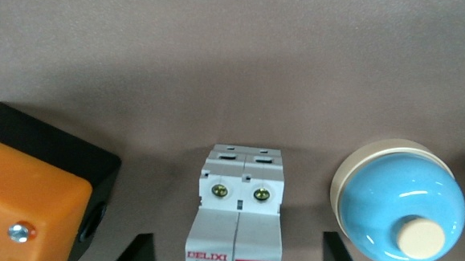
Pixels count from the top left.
The gripper is over the circuit breaker and must go to the blue domed knob. Which way across the image should it move, right or left?
=> right
If something is placed just left of the blue domed knob in the picture, is it on the side of the blue domed knob that faces the circuit breaker?
=> yes
